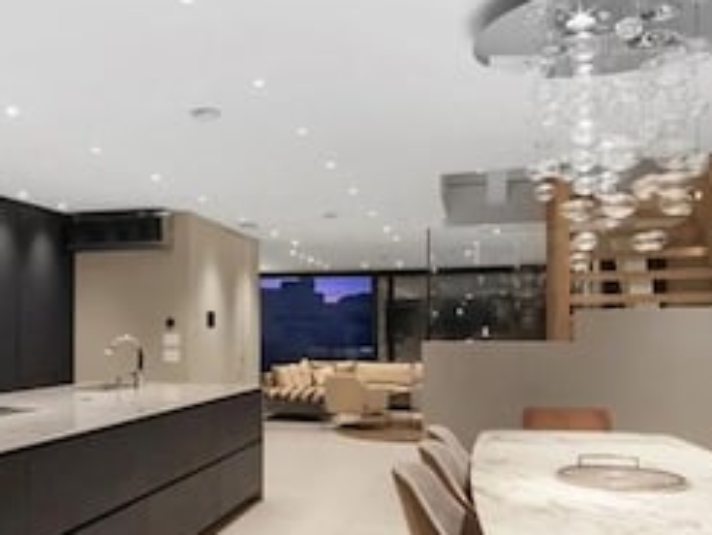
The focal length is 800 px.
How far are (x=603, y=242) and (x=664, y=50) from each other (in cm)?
437

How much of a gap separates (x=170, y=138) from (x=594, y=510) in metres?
4.36

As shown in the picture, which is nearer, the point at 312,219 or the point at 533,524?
the point at 533,524

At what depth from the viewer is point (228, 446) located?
5.78 meters

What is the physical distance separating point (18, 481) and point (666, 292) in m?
6.70

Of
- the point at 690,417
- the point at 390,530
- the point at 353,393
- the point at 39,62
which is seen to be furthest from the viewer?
the point at 353,393

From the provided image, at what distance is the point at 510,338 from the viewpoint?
8121 mm

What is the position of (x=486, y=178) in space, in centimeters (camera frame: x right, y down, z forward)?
(123, -85, 835)

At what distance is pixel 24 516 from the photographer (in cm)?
304

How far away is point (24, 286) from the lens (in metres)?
8.63

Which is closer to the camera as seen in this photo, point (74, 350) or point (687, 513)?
point (687, 513)

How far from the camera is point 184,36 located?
411 centimetres

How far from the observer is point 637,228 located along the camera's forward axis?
27.1 feet

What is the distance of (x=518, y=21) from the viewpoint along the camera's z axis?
3893mm

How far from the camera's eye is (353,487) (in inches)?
294

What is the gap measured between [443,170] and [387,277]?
10515 mm

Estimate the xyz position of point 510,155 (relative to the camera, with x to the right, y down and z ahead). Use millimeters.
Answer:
(1272, -944, 7342)

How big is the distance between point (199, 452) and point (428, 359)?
332 cm

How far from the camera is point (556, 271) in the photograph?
27.3ft

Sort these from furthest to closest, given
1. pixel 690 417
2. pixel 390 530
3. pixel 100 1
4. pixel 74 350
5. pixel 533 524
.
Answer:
pixel 74 350 > pixel 690 417 > pixel 390 530 > pixel 100 1 > pixel 533 524

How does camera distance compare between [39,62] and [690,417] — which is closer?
[39,62]

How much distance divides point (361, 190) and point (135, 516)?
17.3ft

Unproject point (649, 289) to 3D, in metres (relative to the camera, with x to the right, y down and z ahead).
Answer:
(2.76, 0.25, 8.28)
